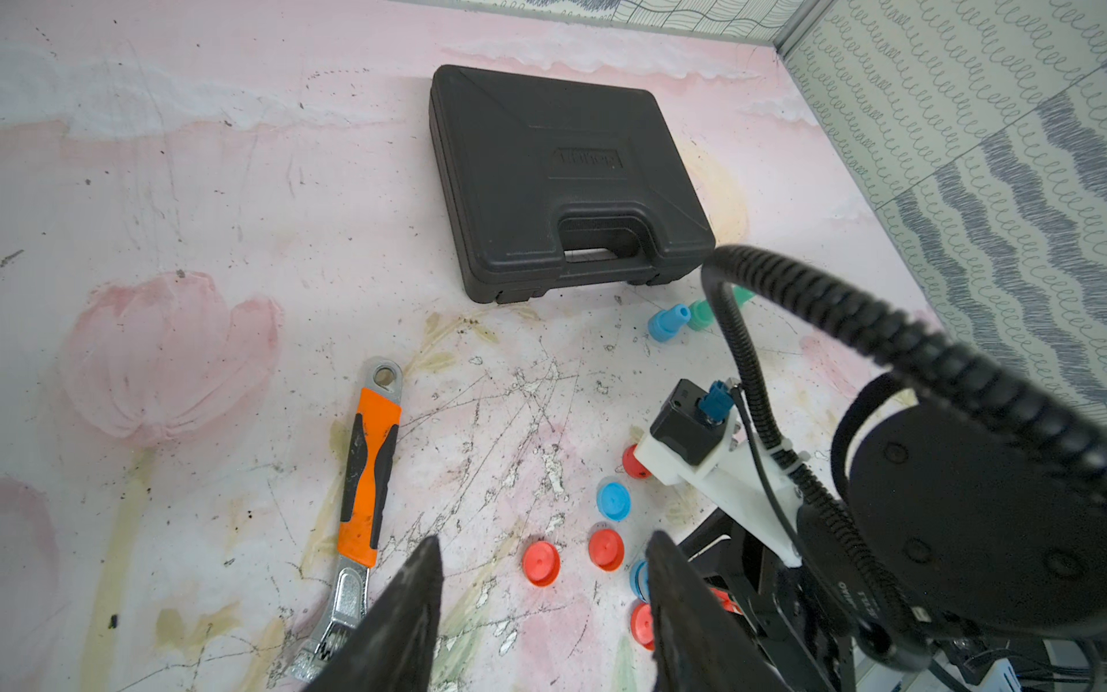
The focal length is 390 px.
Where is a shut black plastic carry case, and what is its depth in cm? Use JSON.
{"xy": [564, 173], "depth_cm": 32.1}
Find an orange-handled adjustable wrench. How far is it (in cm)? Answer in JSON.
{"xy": [365, 480], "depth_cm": 24.5}
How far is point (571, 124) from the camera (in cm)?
34.5
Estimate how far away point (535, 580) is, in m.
0.268
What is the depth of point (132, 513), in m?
0.215
